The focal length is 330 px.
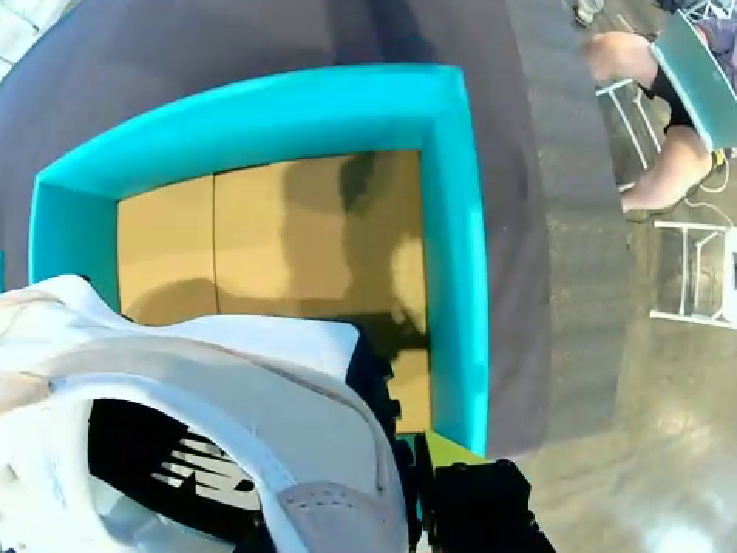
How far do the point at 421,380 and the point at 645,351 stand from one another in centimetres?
145.2

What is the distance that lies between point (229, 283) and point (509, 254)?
0.281 meters

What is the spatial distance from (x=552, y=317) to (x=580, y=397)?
11.3 cm

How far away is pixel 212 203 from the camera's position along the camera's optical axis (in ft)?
1.005

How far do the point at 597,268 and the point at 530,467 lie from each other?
1187 millimetres

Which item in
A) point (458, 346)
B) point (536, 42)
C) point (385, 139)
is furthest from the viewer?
point (536, 42)

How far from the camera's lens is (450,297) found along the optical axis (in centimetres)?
22.0

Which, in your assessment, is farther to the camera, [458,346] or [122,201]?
[122,201]

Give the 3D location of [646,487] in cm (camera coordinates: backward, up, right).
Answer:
(-107.7, -120.9, 162.8)

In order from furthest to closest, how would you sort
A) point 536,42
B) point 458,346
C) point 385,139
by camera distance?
point 536,42 → point 385,139 → point 458,346

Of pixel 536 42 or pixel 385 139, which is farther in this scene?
pixel 536 42

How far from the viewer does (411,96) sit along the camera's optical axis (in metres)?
0.195

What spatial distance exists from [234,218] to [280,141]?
0.312 feet

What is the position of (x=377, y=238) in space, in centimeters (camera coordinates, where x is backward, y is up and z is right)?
(-30.4, 3.5, 0.8)

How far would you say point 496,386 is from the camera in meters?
0.308

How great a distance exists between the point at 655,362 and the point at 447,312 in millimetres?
1596

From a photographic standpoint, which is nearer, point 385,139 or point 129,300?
point 385,139

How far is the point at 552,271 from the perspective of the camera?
0.306 metres

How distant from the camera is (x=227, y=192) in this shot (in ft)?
1.005

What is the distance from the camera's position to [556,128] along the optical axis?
0.303 metres

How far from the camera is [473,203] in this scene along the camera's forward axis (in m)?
0.170

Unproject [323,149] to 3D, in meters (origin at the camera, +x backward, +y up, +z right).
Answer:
(-0.288, 0.119, -0.043)

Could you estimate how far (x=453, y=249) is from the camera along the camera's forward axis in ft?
0.681
